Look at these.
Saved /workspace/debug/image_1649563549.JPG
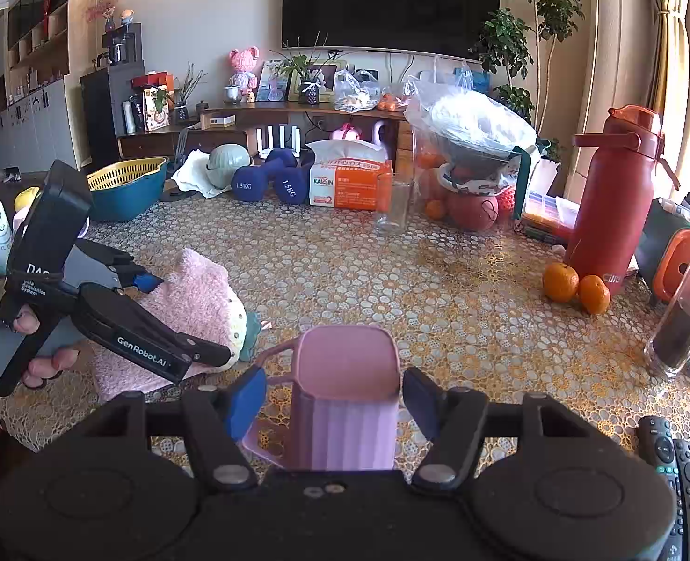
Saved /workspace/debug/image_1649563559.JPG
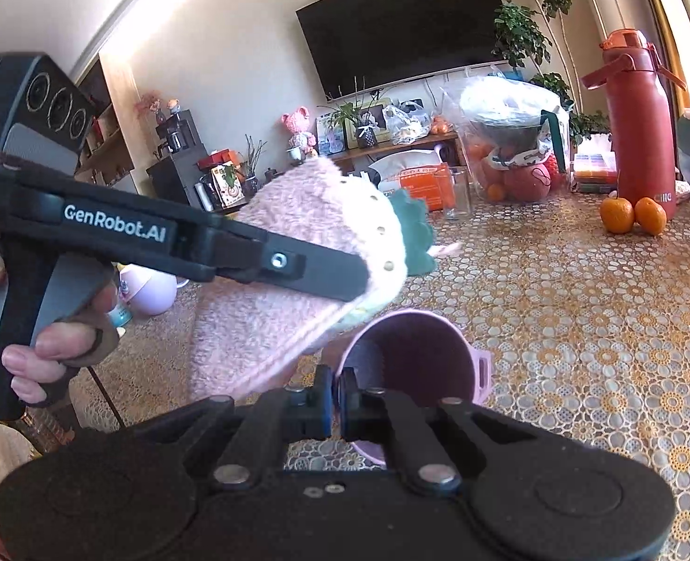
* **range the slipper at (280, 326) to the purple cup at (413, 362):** 0.064 m
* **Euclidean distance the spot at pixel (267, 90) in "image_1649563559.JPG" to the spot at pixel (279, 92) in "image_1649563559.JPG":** 0.099 m
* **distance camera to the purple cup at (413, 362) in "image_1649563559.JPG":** 0.155 m
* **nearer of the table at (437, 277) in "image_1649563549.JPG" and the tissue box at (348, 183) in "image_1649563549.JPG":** the table
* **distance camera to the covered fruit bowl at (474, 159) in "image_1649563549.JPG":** 0.463 m
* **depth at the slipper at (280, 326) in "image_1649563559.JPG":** 0.130 m
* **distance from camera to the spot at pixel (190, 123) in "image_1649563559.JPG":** 2.510 m
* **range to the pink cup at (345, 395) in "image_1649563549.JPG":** 0.138 m
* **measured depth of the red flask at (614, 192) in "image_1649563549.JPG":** 0.326 m
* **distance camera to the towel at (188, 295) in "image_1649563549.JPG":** 0.263 m
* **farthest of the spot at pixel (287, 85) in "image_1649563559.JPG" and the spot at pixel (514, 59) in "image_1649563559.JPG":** the spot at pixel (287, 85) in "image_1649563559.JPG"
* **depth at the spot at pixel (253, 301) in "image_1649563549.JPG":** 0.360 m
